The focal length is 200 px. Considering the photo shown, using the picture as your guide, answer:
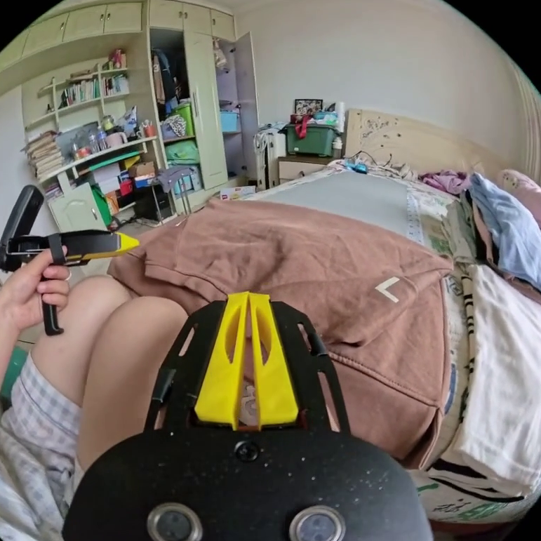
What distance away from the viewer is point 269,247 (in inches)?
12.96

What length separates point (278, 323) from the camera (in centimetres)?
9.4

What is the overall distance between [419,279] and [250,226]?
0.328 meters

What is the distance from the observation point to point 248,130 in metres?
2.658

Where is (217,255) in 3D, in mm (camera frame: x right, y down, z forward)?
(-91, -27, 337)

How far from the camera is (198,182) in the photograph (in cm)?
257.2

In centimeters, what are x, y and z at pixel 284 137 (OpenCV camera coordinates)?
(20.3, -163.6, 217.2)

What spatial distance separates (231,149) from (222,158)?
421 millimetres

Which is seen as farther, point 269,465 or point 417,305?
point 417,305

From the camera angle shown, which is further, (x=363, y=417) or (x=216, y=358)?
(x=363, y=417)

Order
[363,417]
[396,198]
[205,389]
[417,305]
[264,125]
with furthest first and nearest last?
[264,125] > [396,198] > [417,305] > [363,417] > [205,389]

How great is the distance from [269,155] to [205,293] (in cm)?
240.2

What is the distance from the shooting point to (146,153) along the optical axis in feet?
6.186

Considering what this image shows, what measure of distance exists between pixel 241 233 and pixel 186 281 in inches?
5.86

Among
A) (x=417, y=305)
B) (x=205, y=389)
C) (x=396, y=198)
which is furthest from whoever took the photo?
(x=396, y=198)

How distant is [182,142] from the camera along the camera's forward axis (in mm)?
2102

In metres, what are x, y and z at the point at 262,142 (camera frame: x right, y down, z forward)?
(-0.060, -1.555, 2.145)

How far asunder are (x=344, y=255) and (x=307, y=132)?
2.359 meters

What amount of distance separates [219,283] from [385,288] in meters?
0.240

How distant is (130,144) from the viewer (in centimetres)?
156.9

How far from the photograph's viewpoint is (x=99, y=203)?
5.355 ft

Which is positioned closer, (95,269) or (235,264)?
(235,264)

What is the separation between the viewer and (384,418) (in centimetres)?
15.5
